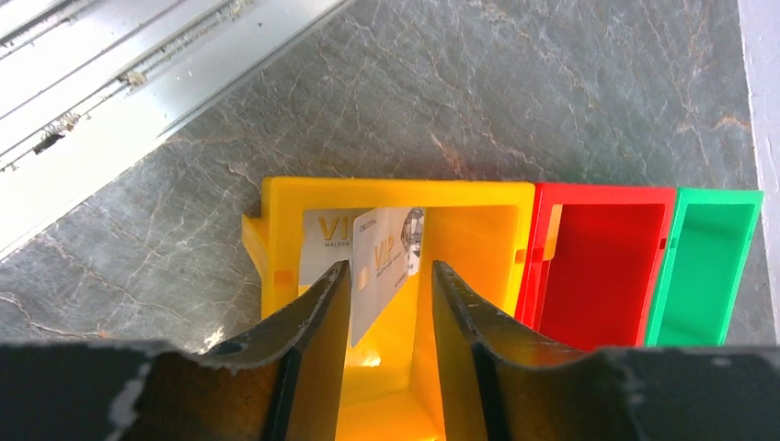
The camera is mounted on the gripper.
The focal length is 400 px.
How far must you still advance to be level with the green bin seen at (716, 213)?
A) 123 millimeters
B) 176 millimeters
A) 123 millimeters

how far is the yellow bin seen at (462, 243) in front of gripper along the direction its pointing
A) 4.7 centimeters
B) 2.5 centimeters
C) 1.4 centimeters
A) 4.7 centimeters

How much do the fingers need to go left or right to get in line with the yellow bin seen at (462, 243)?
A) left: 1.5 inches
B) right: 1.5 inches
B) right: 1.5 inches

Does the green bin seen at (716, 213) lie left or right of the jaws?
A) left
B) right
B) right

